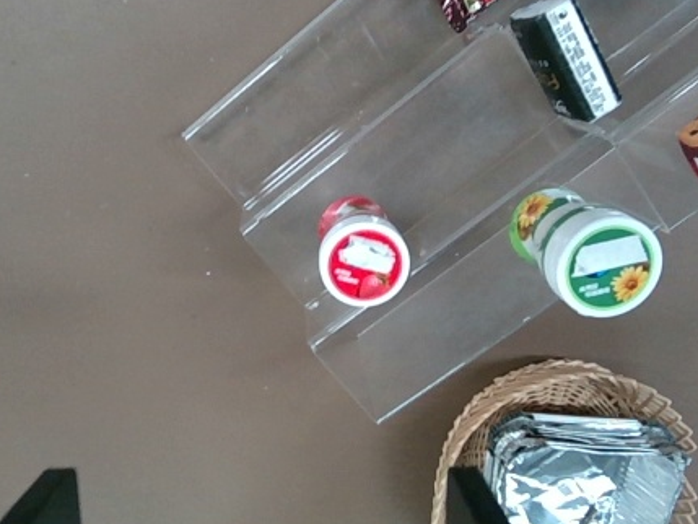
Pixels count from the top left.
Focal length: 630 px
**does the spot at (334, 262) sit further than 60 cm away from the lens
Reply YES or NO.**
NO

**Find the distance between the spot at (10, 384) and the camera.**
56.9 cm

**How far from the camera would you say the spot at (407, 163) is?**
53.4 cm

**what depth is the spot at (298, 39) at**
49.9 cm

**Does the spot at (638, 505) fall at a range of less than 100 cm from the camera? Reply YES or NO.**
YES

